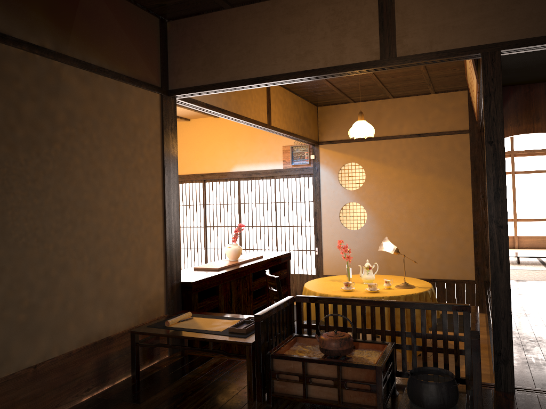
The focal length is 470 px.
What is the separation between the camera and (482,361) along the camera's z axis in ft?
14.8

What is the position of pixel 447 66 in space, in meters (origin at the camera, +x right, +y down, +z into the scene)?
(1.96, -1.39, 5.31)

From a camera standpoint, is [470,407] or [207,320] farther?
[207,320]

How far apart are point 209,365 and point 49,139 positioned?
1.86 m

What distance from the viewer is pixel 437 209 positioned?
660cm

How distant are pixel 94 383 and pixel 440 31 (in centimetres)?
304

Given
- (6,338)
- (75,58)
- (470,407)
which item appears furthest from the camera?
(75,58)

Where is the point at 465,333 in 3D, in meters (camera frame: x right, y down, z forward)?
(1.14, 0.85, 2.80)

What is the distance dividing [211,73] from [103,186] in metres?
1.18

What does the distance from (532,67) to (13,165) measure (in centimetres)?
537

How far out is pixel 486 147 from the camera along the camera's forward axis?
9.22ft

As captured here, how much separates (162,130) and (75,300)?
4.69 ft

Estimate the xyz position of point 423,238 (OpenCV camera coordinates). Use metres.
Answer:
(2.12, 0.68, 6.67)

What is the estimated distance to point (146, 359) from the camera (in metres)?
3.35

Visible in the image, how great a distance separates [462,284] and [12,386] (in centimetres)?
565

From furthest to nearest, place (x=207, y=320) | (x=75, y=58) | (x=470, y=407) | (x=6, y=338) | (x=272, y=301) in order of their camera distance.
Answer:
(x=272, y=301) → (x=207, y=320) → (x=75, y=58) → (x=470, y=407) → (x=6, y=338)

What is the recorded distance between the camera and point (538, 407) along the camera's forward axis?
254 centimetres

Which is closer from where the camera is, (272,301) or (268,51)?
(268,51)

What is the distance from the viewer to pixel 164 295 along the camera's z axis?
3.59 metres

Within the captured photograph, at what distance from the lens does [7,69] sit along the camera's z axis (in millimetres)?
2440

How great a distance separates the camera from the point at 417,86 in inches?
244

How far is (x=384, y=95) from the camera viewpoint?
6661mm

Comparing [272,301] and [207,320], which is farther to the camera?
[272,301]
